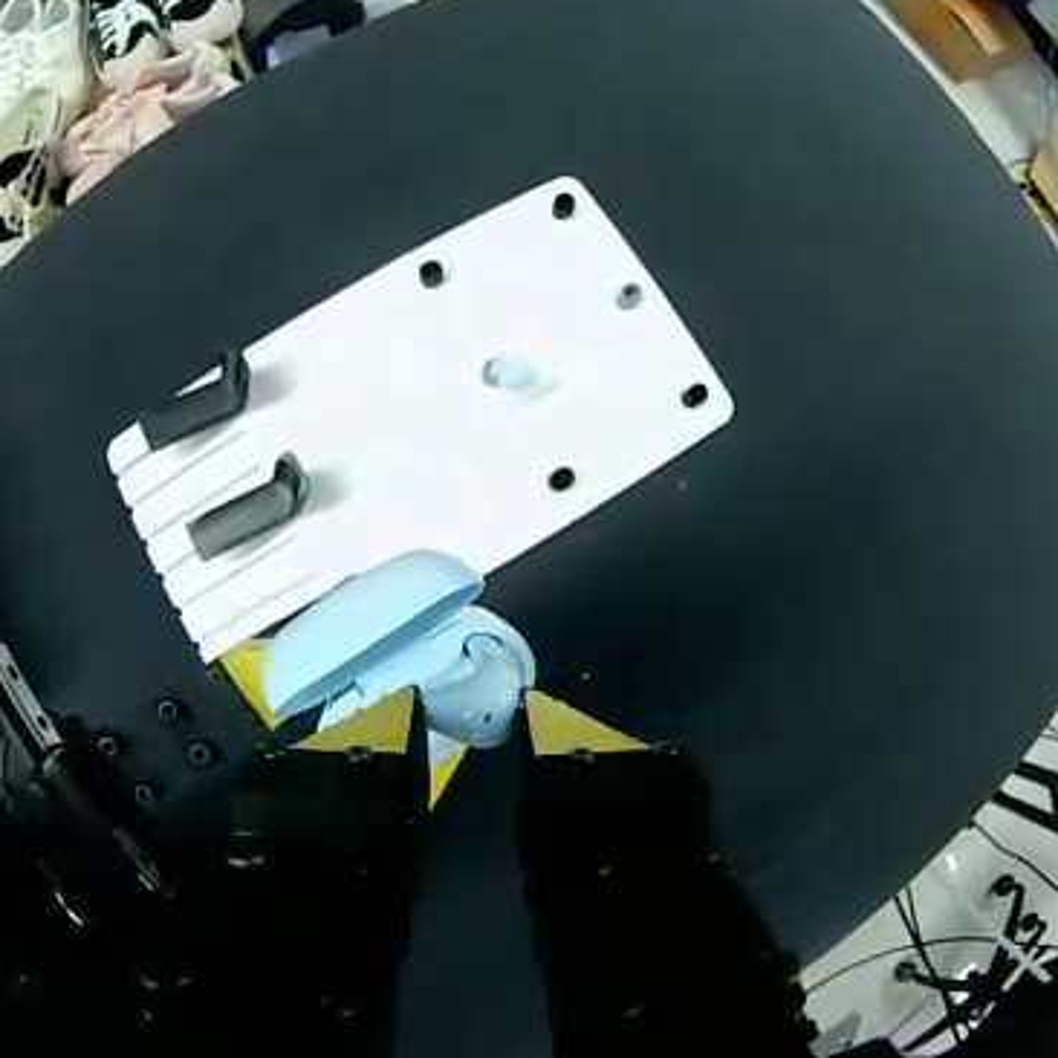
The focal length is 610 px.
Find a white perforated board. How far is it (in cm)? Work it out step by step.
Location: (432, 452)
Edge pixels: (333, 299), (491, 569)
Span in the image = √((491 − 333)² + (569 − 299)²) = 313 px
Real span ≈ 15.7 cm
Distance from the camera = focal length × real span ÷ span in the image = 610 × 15.7 ÷ 313 = 30.6 cm
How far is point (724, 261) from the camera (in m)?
0.310
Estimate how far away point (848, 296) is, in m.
0.308
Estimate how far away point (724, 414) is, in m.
0.293
